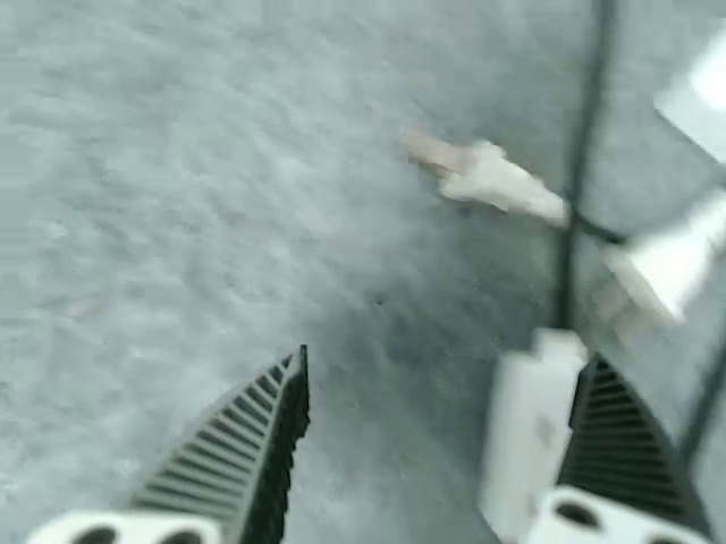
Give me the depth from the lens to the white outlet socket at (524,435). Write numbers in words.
fourteen centimetres
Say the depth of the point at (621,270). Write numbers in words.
sixteen centimetres
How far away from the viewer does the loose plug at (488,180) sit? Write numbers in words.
fourteen centimetres
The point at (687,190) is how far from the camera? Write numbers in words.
sixteen centimetres
